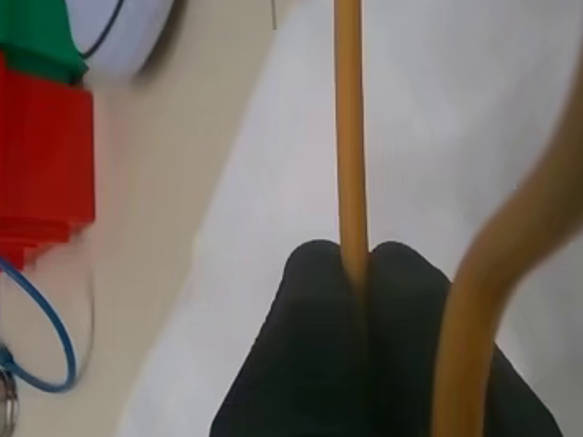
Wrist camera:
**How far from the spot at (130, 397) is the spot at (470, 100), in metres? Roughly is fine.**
0.26

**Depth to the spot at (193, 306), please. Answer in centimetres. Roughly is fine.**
31

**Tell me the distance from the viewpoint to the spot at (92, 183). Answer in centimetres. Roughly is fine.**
44

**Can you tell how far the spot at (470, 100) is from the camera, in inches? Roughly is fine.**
8

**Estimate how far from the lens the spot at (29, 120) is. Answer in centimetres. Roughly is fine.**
42

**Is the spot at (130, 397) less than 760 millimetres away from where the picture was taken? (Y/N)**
Y

